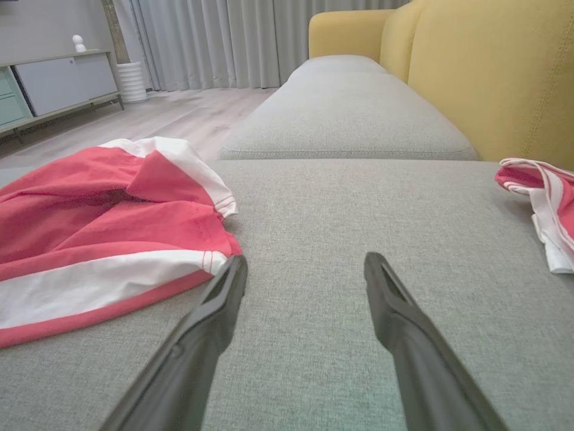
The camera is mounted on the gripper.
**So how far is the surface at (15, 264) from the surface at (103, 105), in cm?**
350 cm

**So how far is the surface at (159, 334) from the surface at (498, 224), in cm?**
29 cm

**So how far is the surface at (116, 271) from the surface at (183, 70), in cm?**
399 cm

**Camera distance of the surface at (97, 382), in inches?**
6 in

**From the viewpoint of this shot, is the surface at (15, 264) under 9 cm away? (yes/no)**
no

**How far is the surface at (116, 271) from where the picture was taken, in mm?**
202 mm

